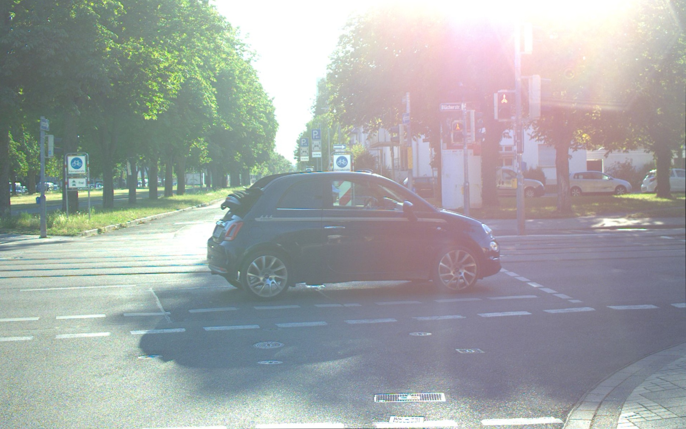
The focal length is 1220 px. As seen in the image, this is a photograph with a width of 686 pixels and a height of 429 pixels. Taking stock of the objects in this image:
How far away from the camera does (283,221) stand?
46.1 feet

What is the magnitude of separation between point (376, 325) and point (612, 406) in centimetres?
425

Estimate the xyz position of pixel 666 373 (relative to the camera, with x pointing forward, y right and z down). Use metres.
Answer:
(9.32, 2.48, 1.23)

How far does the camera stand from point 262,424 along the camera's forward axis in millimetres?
7583

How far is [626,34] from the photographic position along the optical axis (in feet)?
114

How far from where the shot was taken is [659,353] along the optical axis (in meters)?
10.3

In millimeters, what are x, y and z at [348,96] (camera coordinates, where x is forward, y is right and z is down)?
(57381, 383, -5285)

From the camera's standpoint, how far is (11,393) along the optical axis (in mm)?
8809

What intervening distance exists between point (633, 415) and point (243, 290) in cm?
671

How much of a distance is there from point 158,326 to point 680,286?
658cm

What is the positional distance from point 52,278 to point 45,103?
24.4 m

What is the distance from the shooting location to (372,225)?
1423cm

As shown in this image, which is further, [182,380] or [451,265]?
[451,265]

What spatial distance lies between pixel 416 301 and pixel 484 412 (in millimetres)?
6172

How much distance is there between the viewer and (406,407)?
26.6ft

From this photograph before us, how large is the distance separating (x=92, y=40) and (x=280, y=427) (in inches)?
1253

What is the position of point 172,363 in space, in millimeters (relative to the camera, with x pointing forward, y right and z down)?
(10069, -1381, 1252)

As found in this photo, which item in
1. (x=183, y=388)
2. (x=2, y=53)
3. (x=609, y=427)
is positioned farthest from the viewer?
(x=2, y=53)

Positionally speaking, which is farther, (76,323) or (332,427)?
(76,323)

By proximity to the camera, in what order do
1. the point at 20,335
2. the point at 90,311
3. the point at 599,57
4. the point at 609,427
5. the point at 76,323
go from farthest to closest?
the point at 599,57, the point at 90,311, the point at 76,323, the point at 20,335, the point at 609,427

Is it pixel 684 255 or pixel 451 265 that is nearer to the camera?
pixel 451 265

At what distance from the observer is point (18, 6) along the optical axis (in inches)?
1473

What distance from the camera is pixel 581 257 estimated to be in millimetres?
19194
